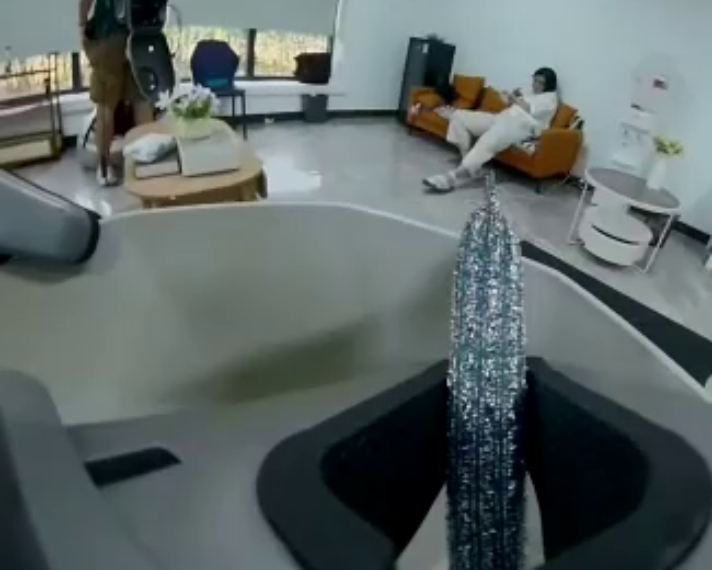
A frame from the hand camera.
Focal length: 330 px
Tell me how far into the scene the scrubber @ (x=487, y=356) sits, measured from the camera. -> Somewhere near 8.3 cm.
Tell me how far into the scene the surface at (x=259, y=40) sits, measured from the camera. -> Somewhere near 277.9 cm.
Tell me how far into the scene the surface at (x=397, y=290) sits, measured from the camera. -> Somewhere near 17.9 cm.
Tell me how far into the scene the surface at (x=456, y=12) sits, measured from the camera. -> Somewhere near 256.7 cm.
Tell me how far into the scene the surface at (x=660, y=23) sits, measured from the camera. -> Somewhere near 114.6 cm.
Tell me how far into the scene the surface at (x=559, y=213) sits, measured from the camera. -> Somewhere near 188.9 cm.
